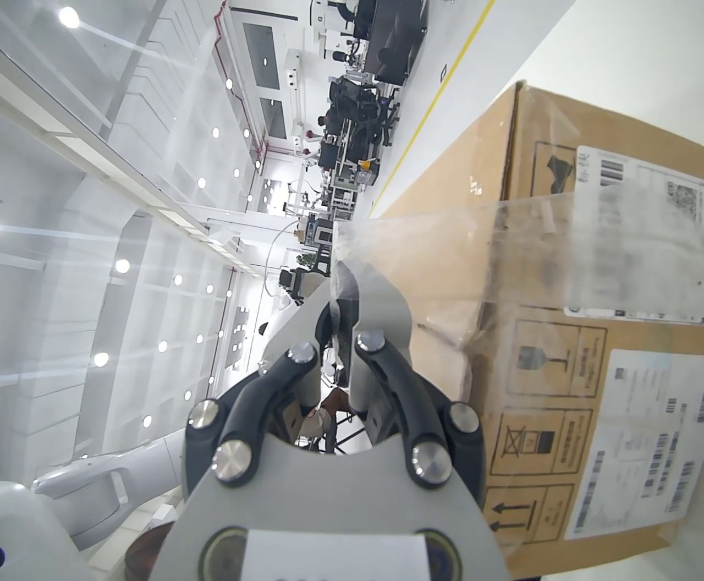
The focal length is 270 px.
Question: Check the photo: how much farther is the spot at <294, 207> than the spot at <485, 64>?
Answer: 4.37 m

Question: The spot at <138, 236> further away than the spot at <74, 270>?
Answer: Yes

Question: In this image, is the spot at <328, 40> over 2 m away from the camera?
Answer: Yes

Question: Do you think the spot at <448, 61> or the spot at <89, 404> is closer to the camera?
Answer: The spot at <448, 61>

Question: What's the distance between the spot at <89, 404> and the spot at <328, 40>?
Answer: 6.53 m

